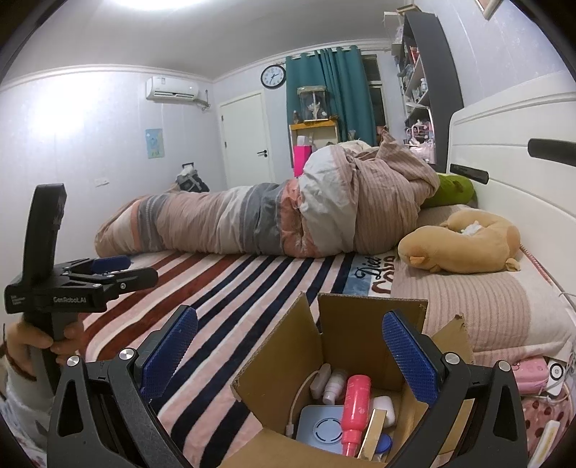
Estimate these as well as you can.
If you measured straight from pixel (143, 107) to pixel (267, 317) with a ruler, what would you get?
That's roughly 3.007 meters.
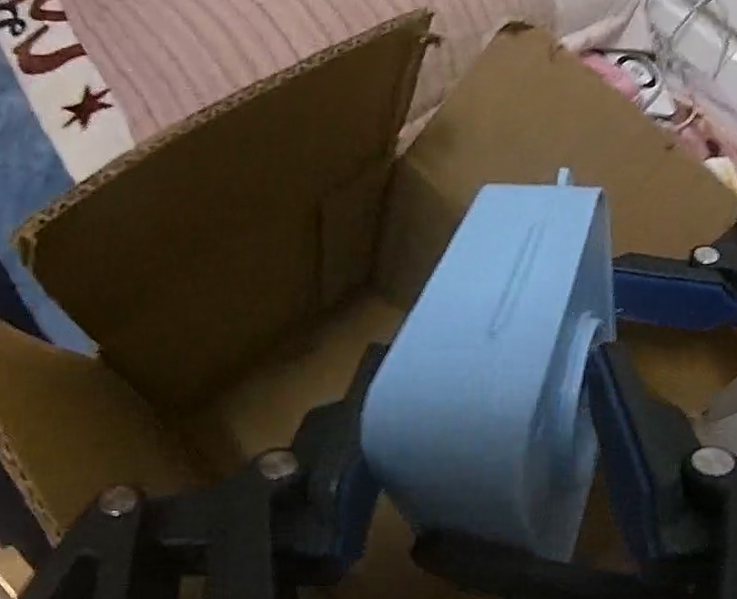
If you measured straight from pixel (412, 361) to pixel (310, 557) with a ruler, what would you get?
That's roughly 0.037 meters.
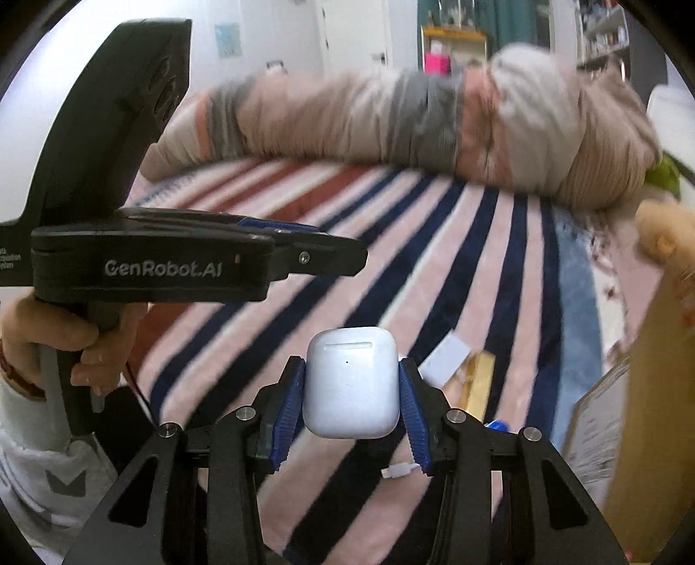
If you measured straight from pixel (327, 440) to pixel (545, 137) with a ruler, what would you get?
That's roughly 0.560 meters.
